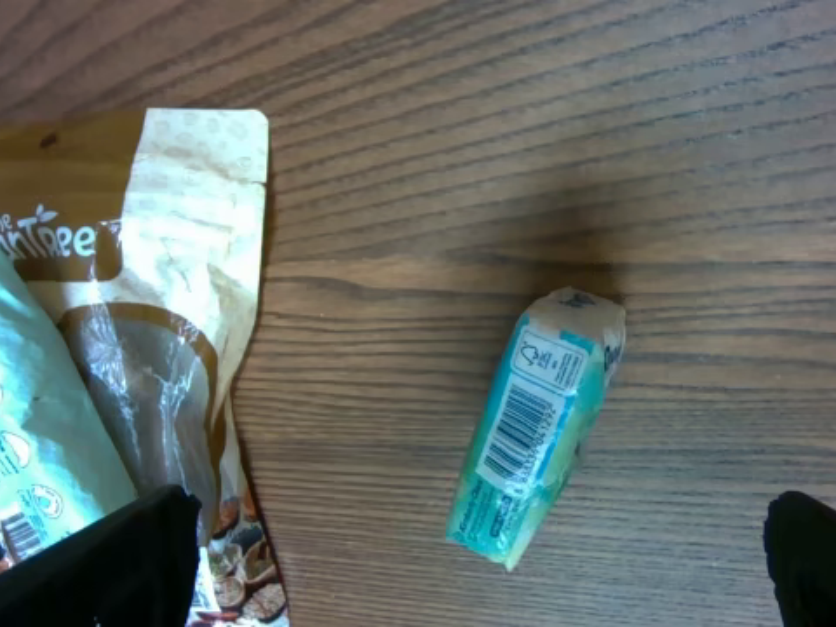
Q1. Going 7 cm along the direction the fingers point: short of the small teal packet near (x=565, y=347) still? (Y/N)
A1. N.

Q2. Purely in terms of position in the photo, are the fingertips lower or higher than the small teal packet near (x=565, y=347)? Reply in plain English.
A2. In the photo, the fingertips appear lower than the small teal packet near (x=565, y=347).

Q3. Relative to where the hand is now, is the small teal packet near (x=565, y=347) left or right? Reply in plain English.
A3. In the photo, the small teal packet near (x=565, y=347) is found to the right of the gripper.

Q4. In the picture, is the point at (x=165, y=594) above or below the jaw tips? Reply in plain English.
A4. The point at (x=165, y=594) appears below the jaw tips in the picture.

